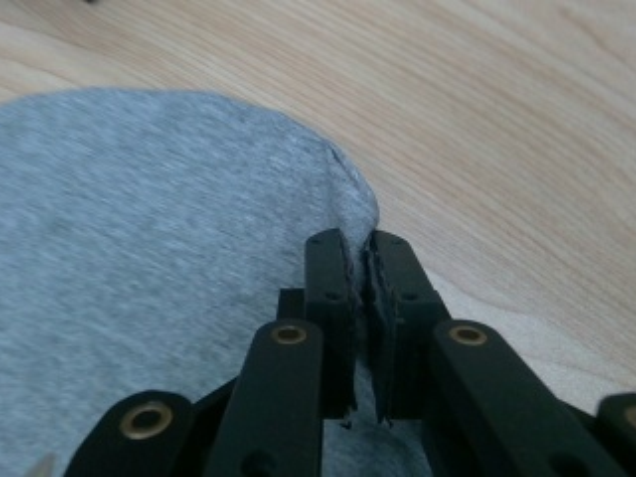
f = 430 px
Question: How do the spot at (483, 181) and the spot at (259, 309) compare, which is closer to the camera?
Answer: the spot at (259, 309)

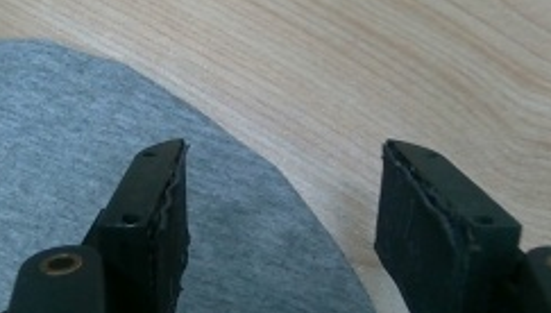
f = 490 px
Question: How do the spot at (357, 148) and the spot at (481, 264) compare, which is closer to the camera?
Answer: the spot at (481, 264)

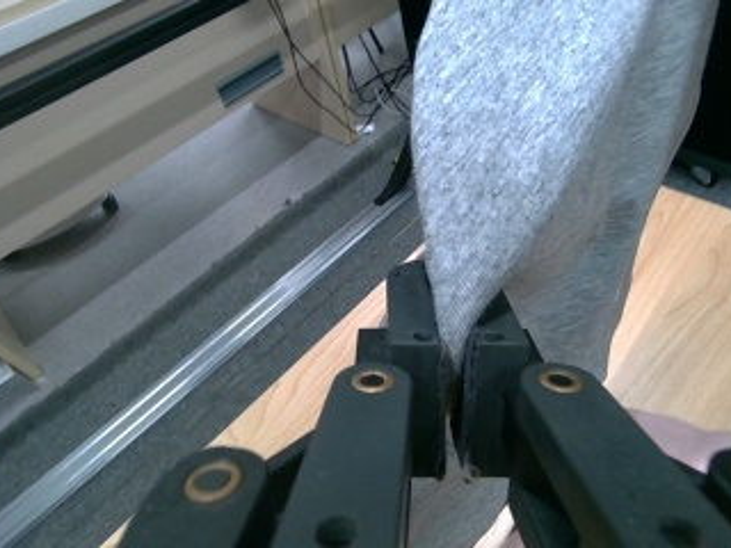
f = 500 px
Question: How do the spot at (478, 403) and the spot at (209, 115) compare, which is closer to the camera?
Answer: the spot at (478, 403)

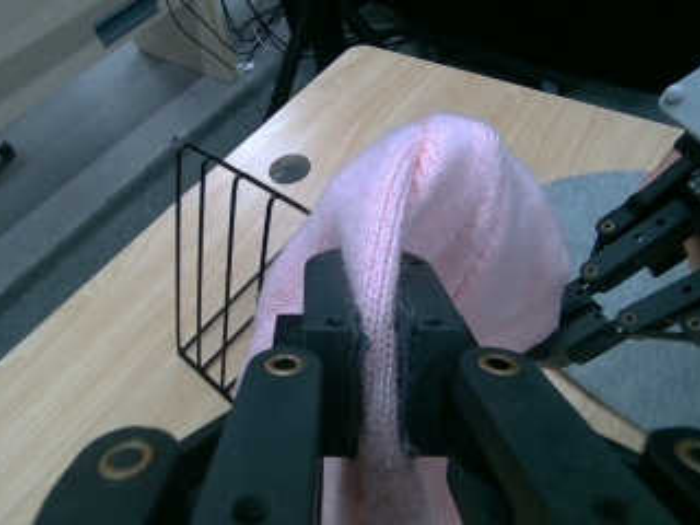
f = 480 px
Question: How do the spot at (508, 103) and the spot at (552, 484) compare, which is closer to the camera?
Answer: the spot at (552, 484)

